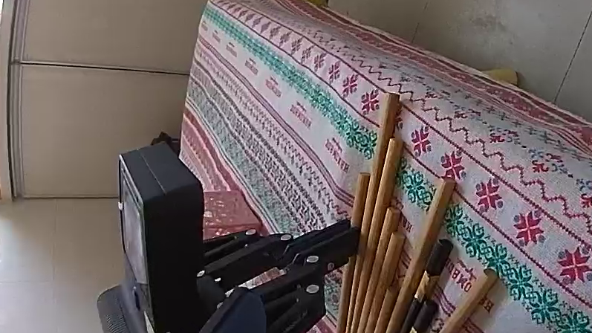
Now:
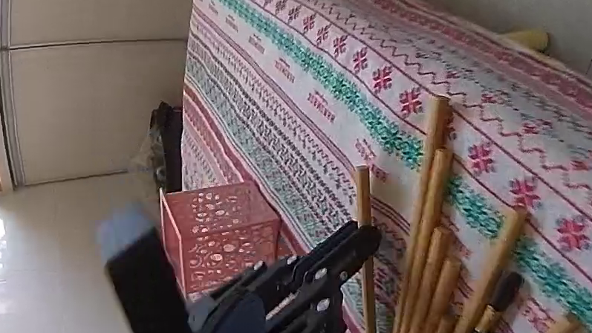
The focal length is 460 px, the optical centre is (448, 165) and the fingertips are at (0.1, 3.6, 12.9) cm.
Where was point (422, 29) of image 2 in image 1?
[393, 54]
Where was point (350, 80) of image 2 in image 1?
[325, 89]
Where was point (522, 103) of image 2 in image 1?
[459, 99]
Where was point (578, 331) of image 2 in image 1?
[496, 285]
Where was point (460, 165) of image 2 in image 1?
[406, 149]
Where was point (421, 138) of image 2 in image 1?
[376, 130]
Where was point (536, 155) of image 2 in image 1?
[462, 133]
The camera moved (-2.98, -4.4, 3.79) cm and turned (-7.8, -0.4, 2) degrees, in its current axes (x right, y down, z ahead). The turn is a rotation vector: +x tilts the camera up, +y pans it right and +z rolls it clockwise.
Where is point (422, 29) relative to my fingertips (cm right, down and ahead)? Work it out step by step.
Same point in image 1: (393, 54)
Lens distortion: small
With the camera's turn undone = (393, 54) rotated by (7.8, 0.4, -2) degrees = (389, -13)
Disparity in y = -13 - 29 = -42 px
Pixels from centre = -13 - 165 = -178 px
Depth = (focal length * move down - pixels from centre * move ahead) / disparity = (460 * (-4.4) - (-178) * 3.79) / (-42) = (-2024 - (-674.62)) / (-42) = -1349.38 / (-42) = 32.1 cm
Right of the camera: about -1.9 cm
Down from the camera: about -9.8 cm
Offset = (right, down, depth) - fingertips = (-1.9, -9.8, 32.1) - (0.1, 3.6, 12.9) = (-2.0, -13.4, 19.2) cm
Between the fingers? no
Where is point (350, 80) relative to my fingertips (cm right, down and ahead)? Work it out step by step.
Same point in image 1: (325, 89)
Lens distortion: small
With the camera's turn undone = (325, 89) rotated by (7.8, 0.4, -2) degrees = (321, 27)
Disparity in y = 27 - 80 = -53 px
Pixels from centre = 27 - 165 = -138 px
Depth = (focal length * move down - pixels from centre * move ahead) / disparity = (460 * (-4.4) - (-138) * 3.79) / (-53) = (-2024 - (-523.02)) / (-53) = -1500.98 / (-53) = 28.3 cm
Right of the camera: about -6.2 cm
Down from the camera: about -5.3 cm
Offset = (right, down, depth) - fingertips = (-6.2, -5.3, 28.3) - (0.1, 3.6, 12.9) = (-6.3, -8.9, 15.4) cm
Between the fingers? no
